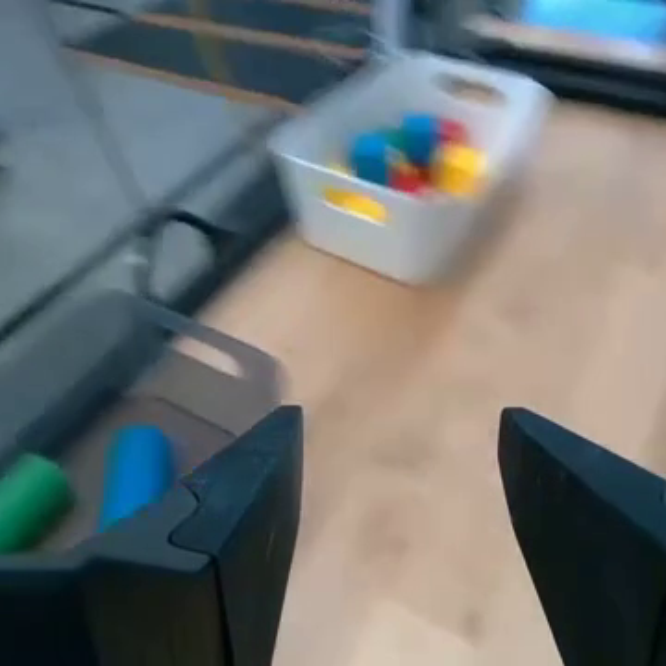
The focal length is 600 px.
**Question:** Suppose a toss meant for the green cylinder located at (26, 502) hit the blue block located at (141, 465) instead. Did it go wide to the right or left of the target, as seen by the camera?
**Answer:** Right

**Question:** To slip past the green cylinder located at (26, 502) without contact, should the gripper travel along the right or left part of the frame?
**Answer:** Right

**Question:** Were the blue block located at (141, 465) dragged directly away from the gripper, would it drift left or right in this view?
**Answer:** Left

